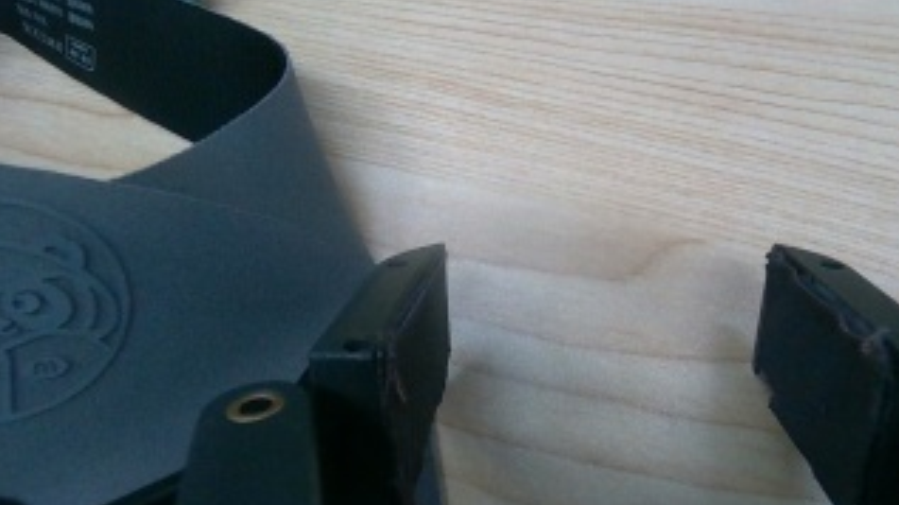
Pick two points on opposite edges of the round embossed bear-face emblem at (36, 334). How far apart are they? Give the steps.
Physical size ≈ 2.4 cm
Opposite edges: (36, 208), (36, 409)
Apparent size = 409 - 208 = 201 px
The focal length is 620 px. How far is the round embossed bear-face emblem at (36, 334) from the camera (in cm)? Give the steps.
Distance = focal length * physical size / apparent size = 620 * 2.4 / 201 = 7.4 cm
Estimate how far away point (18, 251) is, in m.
0.070
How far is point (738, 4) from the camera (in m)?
0.161
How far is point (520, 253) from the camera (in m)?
0.126
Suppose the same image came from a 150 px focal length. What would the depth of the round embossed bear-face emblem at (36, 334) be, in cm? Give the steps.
Distance = focal length * physical size / apparent size = 150 * 2.4 / 201 = 1.8 cm
